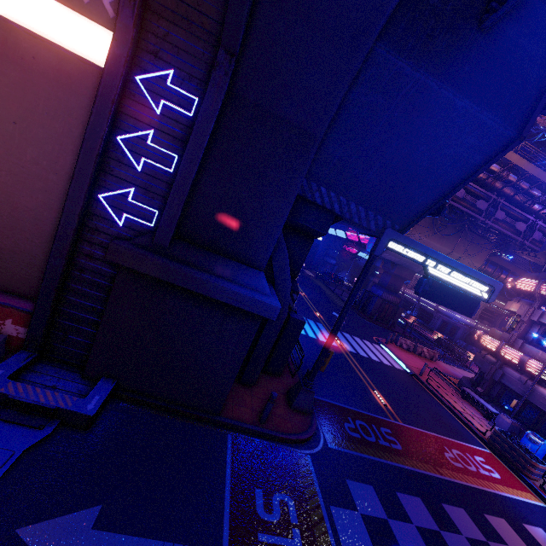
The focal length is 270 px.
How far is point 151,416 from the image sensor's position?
7.39m

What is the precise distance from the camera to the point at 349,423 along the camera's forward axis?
11.0 m

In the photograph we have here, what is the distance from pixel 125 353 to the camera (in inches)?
289

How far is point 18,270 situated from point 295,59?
885 centimetres

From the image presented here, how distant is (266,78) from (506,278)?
40325 millimetres

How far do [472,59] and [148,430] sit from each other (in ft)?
40.7

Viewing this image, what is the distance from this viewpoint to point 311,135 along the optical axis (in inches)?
277

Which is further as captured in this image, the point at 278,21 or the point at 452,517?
the point at 452,517

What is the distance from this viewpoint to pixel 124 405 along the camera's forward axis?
24.1 feet

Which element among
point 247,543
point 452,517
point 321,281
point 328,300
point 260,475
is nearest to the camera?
point 247,543

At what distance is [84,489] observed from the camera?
5234 millimetres

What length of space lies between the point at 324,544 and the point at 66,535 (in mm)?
5164

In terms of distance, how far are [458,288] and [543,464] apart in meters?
10.6

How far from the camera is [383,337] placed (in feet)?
91.6

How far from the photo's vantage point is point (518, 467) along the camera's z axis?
1280 cm

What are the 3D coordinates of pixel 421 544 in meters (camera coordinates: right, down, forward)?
(3.92, 7.15, 7.18)

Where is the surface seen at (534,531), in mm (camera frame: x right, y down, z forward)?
(9159, 9040, 9562)

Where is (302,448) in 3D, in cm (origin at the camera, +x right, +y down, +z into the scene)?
(93, 554, 863)

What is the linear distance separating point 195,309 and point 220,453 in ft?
12.7

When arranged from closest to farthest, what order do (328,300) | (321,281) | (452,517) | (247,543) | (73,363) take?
(247,543), (73,363), (452,517), (328,300), (321,281)

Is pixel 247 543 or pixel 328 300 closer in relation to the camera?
pixel 247 543

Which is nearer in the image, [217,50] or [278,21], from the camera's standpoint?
[278,21]

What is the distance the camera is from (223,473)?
22.0 ft
